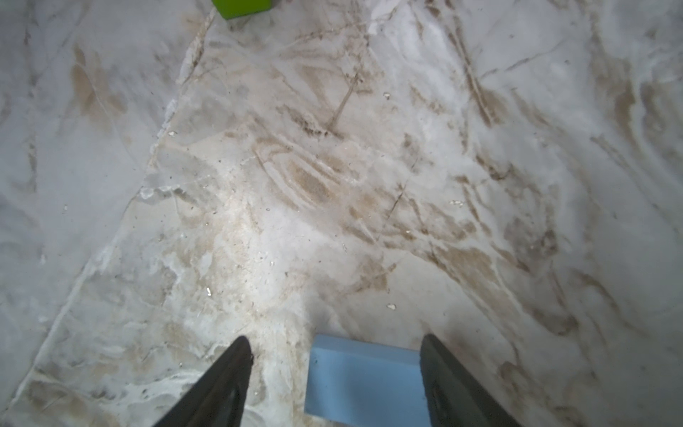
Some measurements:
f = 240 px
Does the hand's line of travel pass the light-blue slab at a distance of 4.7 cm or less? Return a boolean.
True
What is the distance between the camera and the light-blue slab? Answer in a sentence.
The camera sees the light-blue slab at a depth of 10.7 cm.
